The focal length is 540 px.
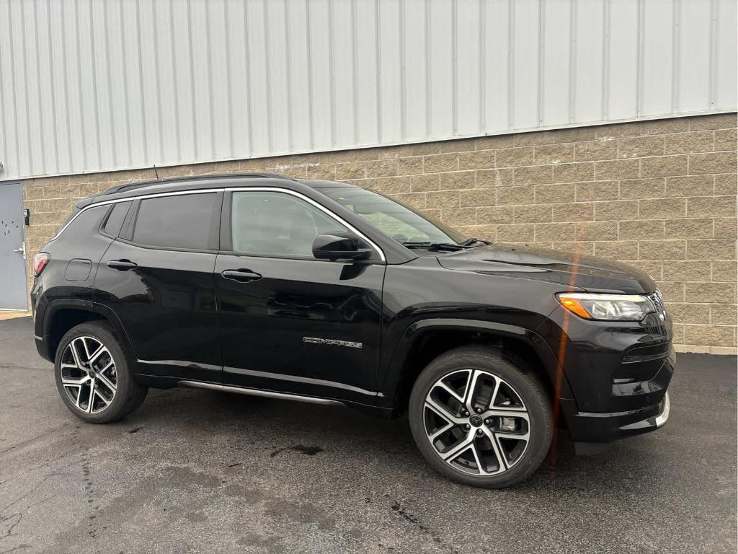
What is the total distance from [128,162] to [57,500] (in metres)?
7.53

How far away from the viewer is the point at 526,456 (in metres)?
2.93

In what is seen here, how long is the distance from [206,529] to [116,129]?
847 centimetres

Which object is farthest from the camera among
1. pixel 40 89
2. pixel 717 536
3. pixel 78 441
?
pixel 40 89

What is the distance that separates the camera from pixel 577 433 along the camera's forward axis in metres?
2.88

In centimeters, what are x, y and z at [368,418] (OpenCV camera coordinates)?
(0, 112, 423)

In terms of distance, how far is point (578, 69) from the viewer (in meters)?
6.52

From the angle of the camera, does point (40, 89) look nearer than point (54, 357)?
No

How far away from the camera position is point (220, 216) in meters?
3.81

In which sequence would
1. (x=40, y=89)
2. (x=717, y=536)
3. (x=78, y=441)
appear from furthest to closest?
(x=40, y=89)
(x=78, y=441)
(x=717, y=536)

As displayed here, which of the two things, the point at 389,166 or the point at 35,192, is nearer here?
the point at 389,166

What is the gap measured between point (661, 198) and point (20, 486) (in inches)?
266

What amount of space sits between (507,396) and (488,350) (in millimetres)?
275

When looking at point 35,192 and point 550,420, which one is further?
point 35,192

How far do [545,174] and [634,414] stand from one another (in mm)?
4481

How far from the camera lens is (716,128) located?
6129mm

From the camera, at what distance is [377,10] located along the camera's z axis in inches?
288

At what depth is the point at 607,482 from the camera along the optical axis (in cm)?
313

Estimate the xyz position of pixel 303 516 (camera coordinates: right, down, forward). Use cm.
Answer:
(-34, 124, 278)

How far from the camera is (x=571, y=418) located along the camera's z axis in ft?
9.40

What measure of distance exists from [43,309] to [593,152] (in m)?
6.09

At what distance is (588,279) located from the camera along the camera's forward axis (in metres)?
2.91

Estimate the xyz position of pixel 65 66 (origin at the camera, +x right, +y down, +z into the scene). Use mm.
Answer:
(-5377, -3727, 9508)
